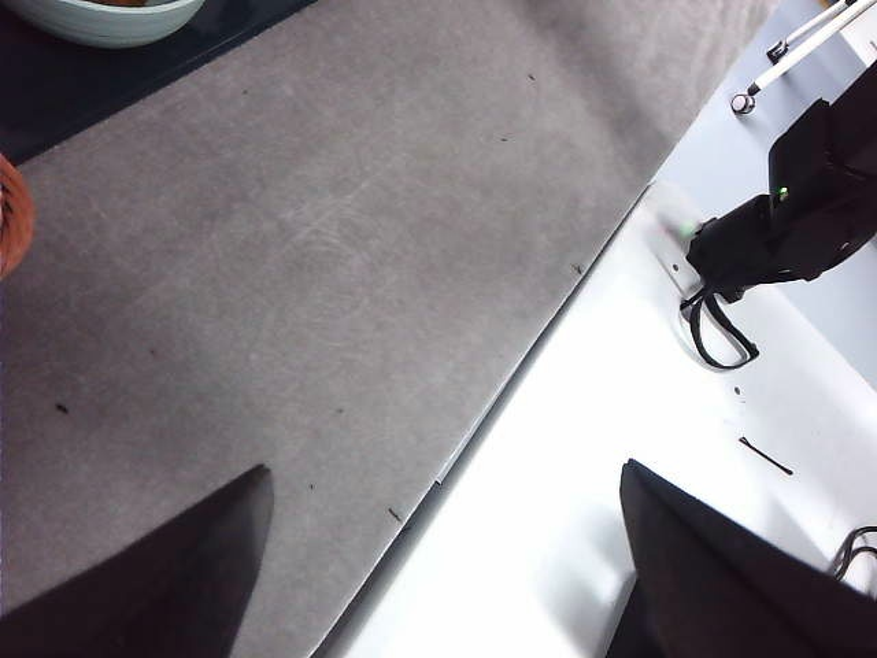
**Poking the bowl @ (x=104, y=26) so it moves toward the image's vertical centre line: left or right side?
1: right 2: left**
2

**Suppose a toy car drives from the dark rectangular plate @ (x=59, y=85) straight to the photo's left side. Does it have to cross the middle of the photo?
1: yes 2: no**
2

**The bowl @ (x=104, y=26) should sit in the middle of the final image. Trimming is not allowed, only adding canvas: which side, right or left?
1: left 2: right**
1

**Suppose someone pokes the dark rectangular plate @ (x=59, y=85) so it slides left in the picture; does it go toward the centre or away from the centre of the frame?
1: toward the centre 2: away from the centre**
2

